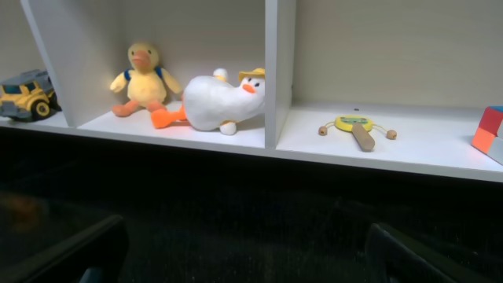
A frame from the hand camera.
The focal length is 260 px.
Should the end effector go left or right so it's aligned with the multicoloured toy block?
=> right
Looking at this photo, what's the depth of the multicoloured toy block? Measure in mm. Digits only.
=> 256
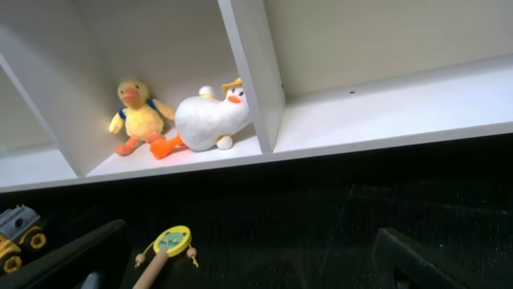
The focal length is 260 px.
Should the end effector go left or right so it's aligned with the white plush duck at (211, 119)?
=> left
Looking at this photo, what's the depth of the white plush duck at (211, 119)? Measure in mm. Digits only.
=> 308
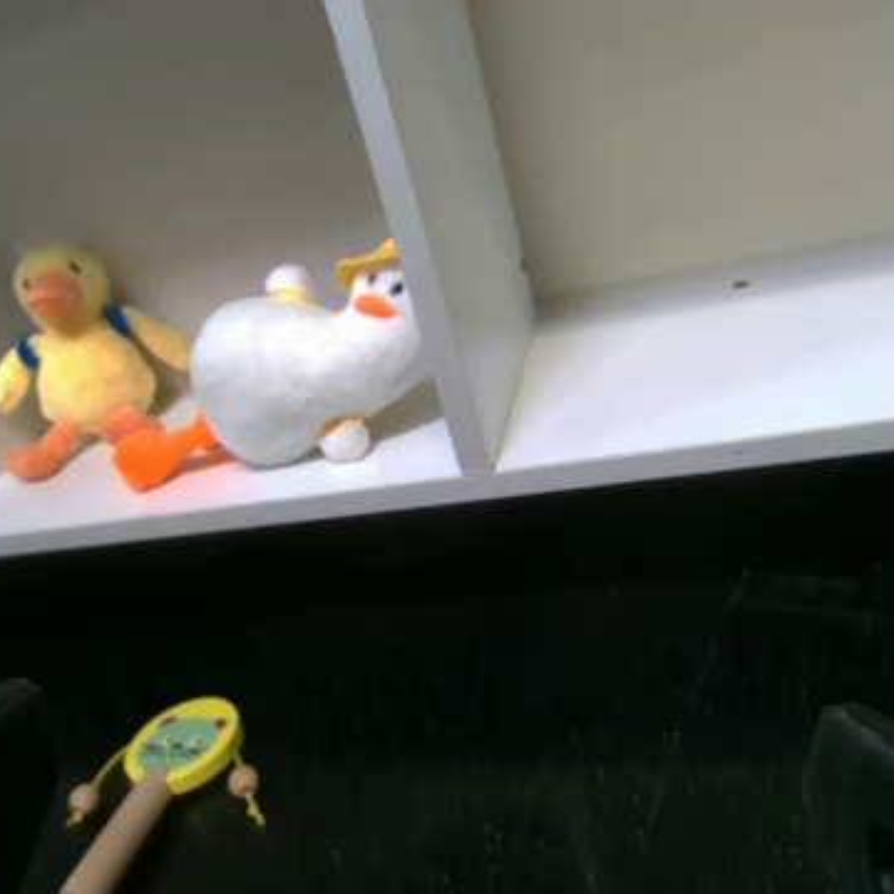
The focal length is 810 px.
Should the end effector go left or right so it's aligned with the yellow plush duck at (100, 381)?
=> left
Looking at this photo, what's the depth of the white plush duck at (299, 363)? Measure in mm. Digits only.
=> 308
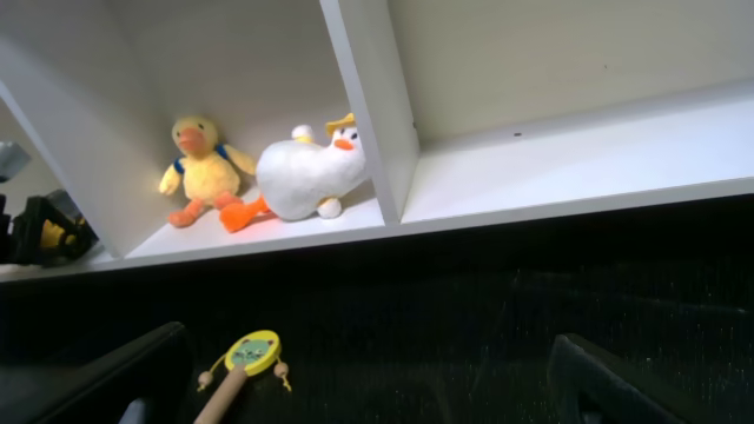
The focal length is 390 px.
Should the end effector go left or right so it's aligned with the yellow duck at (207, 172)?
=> left
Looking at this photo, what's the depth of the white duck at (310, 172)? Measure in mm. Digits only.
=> 307
